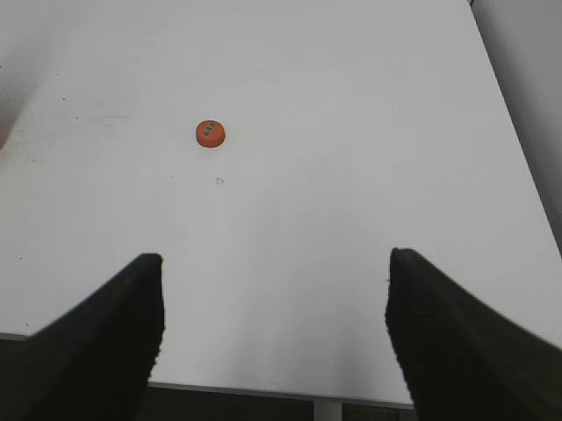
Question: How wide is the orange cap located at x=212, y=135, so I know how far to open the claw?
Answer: roughly 2.8 centimetres

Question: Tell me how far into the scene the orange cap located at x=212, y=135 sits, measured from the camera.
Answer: Around 42.6 centimetres.

